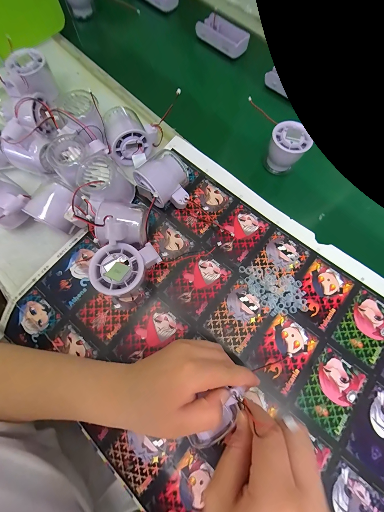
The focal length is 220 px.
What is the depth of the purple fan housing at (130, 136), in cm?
32.0
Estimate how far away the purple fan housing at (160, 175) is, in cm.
30.2
